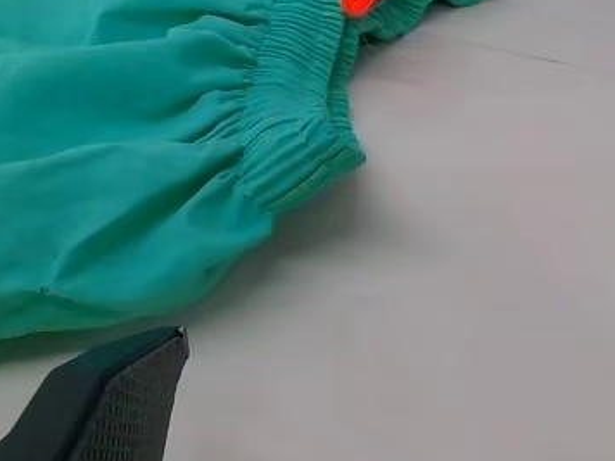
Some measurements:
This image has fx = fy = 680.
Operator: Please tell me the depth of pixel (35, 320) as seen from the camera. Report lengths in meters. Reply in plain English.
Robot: Its depth is about 0.14 m.
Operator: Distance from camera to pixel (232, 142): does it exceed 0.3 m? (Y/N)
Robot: N
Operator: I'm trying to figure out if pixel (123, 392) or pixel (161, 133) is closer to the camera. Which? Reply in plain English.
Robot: Pixel (123, 392) is in front.
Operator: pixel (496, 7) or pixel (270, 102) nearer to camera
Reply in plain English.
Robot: Going with pixel (270, 102).
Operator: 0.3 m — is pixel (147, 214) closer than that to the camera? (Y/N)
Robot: Y
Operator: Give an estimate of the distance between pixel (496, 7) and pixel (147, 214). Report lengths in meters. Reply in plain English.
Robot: They're about 0.23 m apart.
